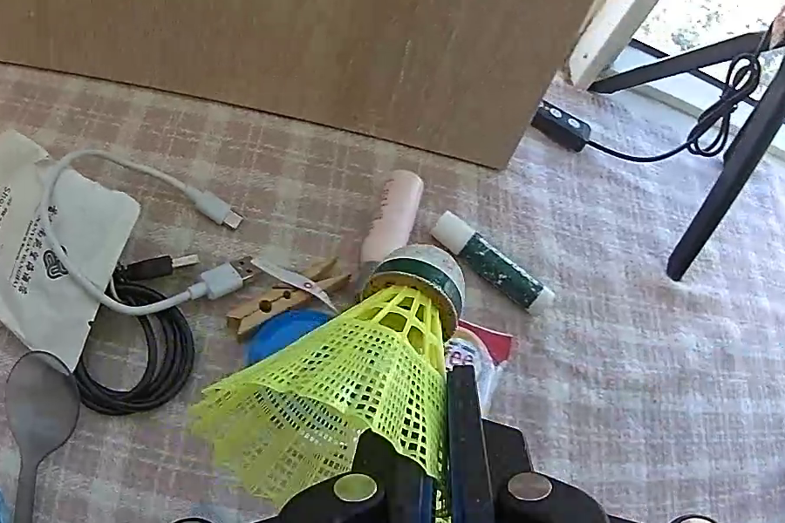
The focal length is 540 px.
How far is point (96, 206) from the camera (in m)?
0.173
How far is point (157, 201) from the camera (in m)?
0.222
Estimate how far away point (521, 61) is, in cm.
25.3
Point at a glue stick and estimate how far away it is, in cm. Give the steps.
Position in the image: (488, 255)
Edges: (437, 220), (546, 308)
Span in pixels = sqrt((546 - 437)^2 + (308 - 220)^2) = 140 px
Real span: about 6.9 cm
Distance = focal length * real span / span in pixels = 540 * 6.9 / 140 = 26.6 cm
